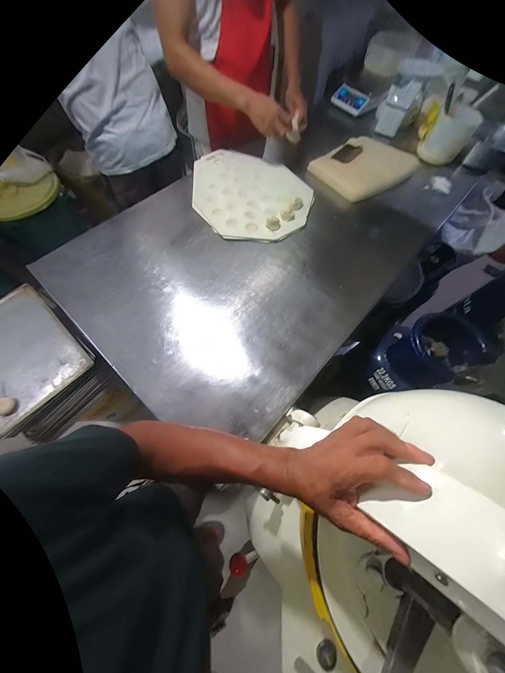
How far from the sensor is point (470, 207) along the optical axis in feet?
3.965

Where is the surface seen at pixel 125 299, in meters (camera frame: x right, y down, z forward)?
(-0.360, -0.104, 0.642)

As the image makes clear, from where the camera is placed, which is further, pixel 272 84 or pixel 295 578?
pixel 272 84

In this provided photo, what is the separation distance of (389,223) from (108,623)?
107.8 cm

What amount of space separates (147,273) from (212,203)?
14.04 inches

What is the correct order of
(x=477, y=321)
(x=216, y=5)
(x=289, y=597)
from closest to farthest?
(x=289, y=597) < (x=216, y=5) < (x=477, y=321)

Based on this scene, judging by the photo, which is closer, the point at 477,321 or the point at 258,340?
the point at 258,340

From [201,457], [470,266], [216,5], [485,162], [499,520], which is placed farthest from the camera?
[470,266]

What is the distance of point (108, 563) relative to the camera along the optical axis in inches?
7.53

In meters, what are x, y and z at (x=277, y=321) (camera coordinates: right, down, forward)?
(0.071, -0.042, 0.651)

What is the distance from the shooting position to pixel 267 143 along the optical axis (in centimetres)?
96.0

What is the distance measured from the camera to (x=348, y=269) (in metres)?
0.743

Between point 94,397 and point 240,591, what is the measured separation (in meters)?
1.047

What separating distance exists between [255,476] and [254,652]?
4.151 ft

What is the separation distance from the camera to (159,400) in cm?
54.7

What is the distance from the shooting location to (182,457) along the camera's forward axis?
30.7 cm

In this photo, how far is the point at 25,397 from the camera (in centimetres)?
68.4

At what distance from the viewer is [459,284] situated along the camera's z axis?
5.915 ft

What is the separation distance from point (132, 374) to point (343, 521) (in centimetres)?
52.4

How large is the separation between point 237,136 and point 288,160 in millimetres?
281

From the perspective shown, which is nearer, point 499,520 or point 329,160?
point 499,520

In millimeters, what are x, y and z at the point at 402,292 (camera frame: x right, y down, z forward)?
(674, -197, 1023)

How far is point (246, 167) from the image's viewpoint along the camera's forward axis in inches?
34.16
